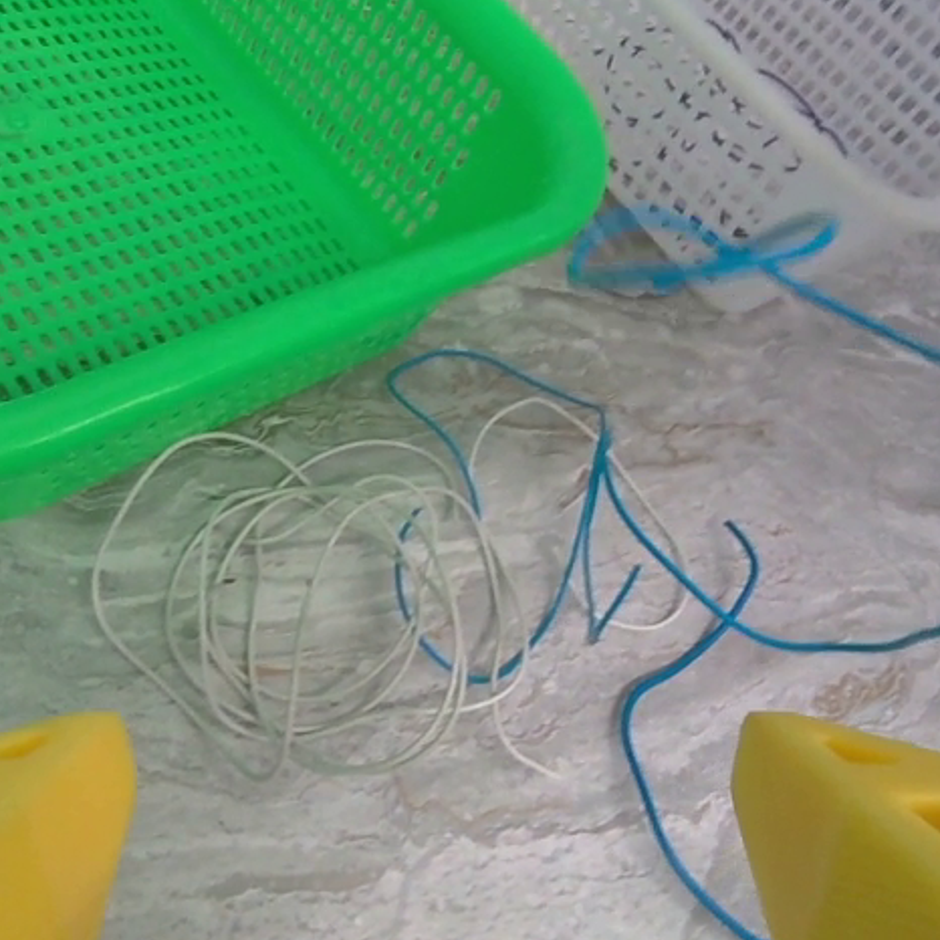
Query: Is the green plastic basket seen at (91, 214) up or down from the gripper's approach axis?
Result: up
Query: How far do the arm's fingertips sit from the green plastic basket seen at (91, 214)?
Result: 262 millimeters
